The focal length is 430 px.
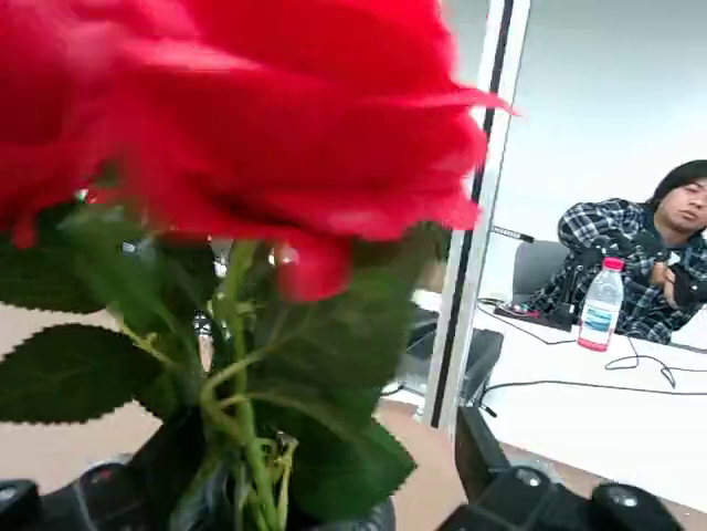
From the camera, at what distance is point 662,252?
145.3cm

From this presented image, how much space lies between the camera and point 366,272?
0.10 meters

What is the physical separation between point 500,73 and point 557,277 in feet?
4.44

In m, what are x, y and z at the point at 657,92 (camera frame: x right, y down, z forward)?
(1.901, -1.125, 2.670)

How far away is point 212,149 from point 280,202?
1.8 centimetres

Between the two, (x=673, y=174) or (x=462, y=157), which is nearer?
(x=462, y=157)

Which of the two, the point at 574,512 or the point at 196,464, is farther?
the point at 196,464

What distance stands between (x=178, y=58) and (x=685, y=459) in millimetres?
757

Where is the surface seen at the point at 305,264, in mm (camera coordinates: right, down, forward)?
(-11, -1, 97)

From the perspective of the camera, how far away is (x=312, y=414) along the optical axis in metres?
0.12

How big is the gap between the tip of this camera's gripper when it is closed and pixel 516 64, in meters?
0.44

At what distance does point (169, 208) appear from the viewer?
0.10 metres

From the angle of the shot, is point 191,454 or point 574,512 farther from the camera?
point 191,454

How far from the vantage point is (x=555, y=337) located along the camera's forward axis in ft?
3.32

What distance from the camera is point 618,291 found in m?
0.86

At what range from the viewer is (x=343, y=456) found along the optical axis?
136mm

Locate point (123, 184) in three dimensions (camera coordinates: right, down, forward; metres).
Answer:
(-0.052, -0.020, 0.096)

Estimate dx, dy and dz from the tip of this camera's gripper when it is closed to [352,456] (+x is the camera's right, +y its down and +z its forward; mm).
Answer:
(7, 8, -21)

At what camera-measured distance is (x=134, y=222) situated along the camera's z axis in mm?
104

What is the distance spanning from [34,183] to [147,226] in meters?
0.03

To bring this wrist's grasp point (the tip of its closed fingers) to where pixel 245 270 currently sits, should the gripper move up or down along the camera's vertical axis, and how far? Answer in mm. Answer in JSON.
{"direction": "up", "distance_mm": 51}

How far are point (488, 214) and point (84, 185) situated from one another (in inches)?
18.01

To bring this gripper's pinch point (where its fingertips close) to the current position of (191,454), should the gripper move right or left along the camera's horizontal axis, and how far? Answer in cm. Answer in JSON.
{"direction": "left", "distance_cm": 4.2}

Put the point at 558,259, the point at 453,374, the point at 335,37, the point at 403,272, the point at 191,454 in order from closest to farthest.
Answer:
1. the point at 335,37
2. the point at 403,272
3. the point at 191,454
4. the point at 453,374
5. the point at 558,259

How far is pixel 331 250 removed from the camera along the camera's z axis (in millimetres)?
98

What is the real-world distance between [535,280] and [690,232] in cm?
59.8

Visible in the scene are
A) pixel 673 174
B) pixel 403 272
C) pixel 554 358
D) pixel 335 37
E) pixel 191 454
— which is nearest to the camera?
pixel 335 37
